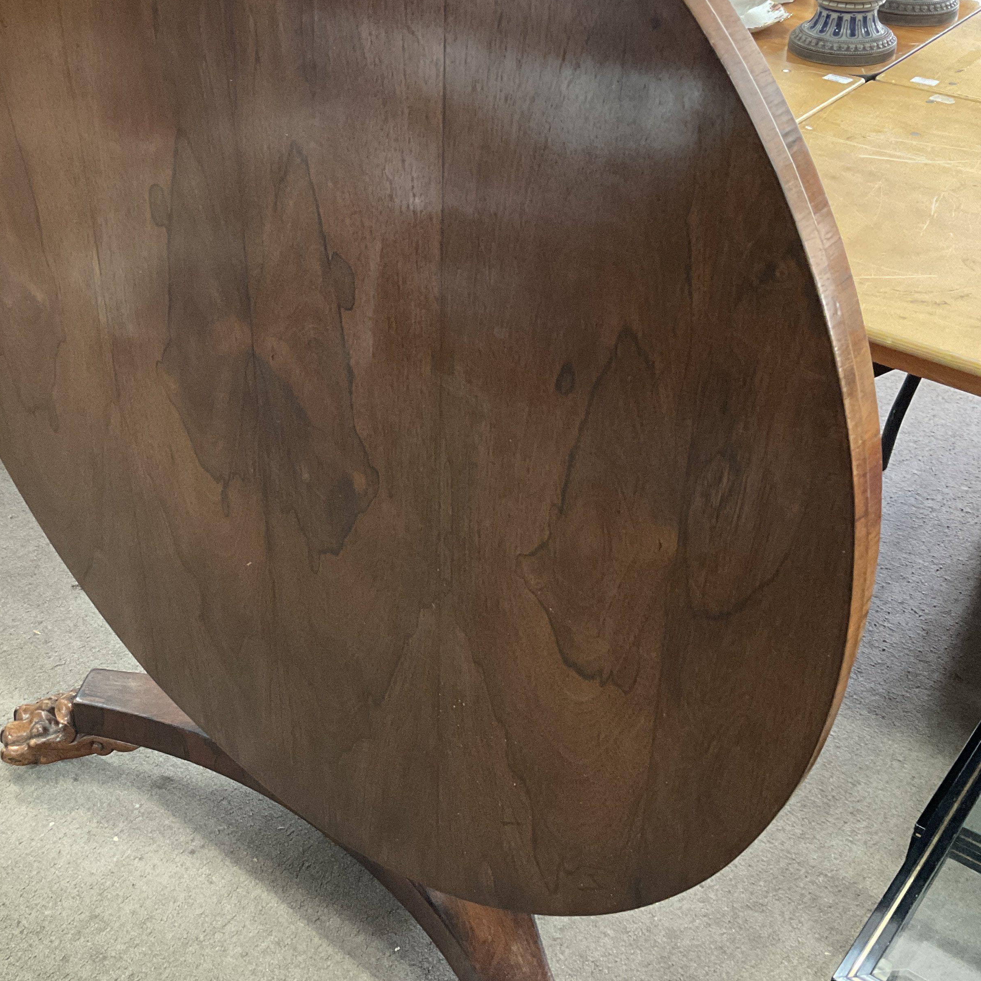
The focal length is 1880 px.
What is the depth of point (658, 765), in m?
1.381
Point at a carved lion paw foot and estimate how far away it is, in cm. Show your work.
Location: (50, 735)
Opposite edges: (1, 732), (136, 745)
Size in the image = √((136 - 1)² + (745 - 732)²) = 136 px
Actual size ≈ 15.2 cm
Distance from the camera = focal length · actual size / size in the image = 1880 · 15.2 / 136 = 210.1 cm
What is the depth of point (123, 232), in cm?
151.6
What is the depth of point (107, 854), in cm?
203.4
